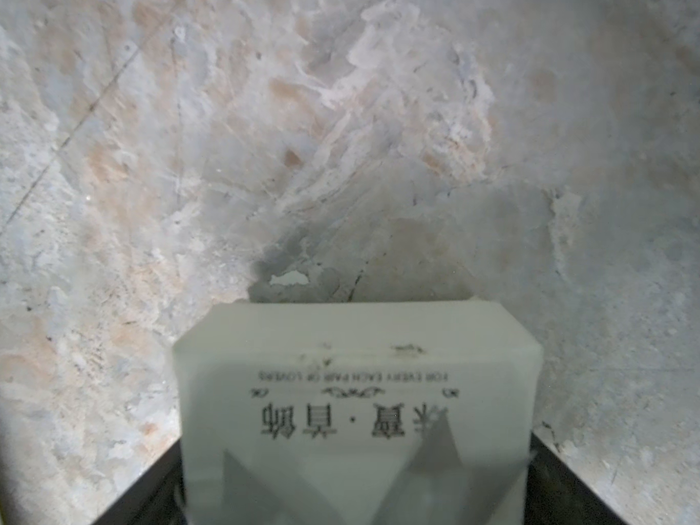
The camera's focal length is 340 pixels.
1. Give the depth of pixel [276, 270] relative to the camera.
10.5 cm.
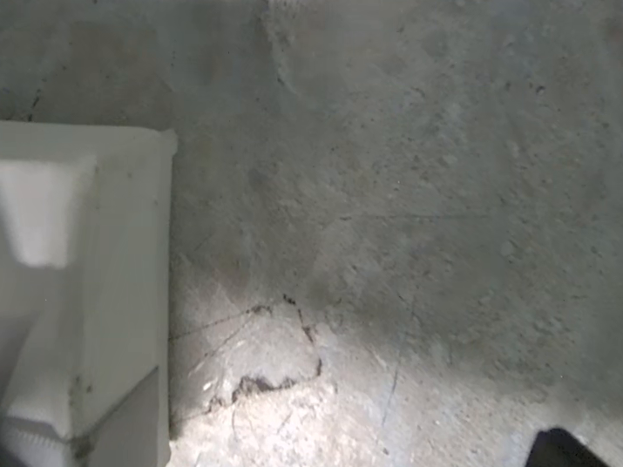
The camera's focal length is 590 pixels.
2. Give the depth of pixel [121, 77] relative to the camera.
13.0 cm.
